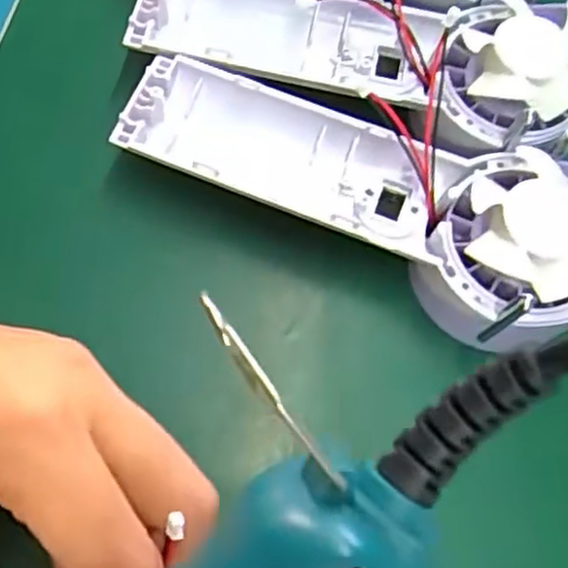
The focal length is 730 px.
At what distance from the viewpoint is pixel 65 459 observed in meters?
0.168

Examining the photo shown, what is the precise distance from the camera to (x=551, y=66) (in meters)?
0.253

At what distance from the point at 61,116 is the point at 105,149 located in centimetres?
2.6

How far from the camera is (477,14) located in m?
0.279

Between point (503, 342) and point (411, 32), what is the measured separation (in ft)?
0.400

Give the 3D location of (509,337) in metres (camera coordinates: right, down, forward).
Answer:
(0.076, 0.018, 0.253)

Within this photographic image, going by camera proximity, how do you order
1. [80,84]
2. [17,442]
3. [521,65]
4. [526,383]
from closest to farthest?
[526,383] → [17,442] → [521,65] → [80,84]

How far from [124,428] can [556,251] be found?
0.464 ft

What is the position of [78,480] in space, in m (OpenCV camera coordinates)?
(-0.048, 0.045, 0.169)

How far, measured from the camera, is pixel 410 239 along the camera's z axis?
0.256 meters

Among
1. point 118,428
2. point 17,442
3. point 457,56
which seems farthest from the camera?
point 457,56

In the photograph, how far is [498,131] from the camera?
0.857 ft

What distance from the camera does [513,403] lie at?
121 millimetres

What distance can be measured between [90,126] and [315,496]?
25.7 centimetres

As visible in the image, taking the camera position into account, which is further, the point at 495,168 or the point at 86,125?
the point at 86,125

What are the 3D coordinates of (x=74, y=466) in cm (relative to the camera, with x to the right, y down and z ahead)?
(-4.9, 4.2, 16.9)

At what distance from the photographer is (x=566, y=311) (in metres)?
0.238

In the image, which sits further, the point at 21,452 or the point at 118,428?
the point at 118,428

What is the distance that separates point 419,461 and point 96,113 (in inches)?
10.10

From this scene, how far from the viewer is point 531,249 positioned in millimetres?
232

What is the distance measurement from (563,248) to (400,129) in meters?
0.068

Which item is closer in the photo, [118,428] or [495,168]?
[118,428]

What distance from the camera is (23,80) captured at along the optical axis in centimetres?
32.8
